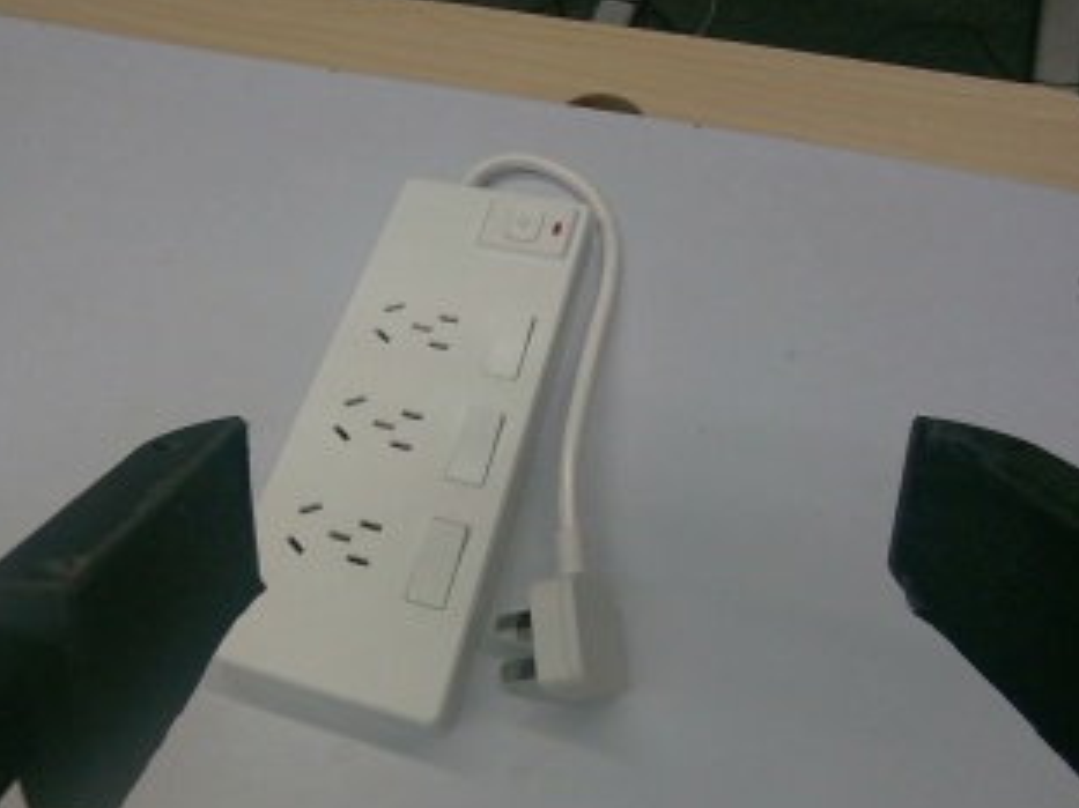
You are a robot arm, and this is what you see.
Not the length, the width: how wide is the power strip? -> approximately 84 mm
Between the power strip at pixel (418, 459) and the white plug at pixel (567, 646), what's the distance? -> approximately 85 mm
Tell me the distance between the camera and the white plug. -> approximately 225 mm
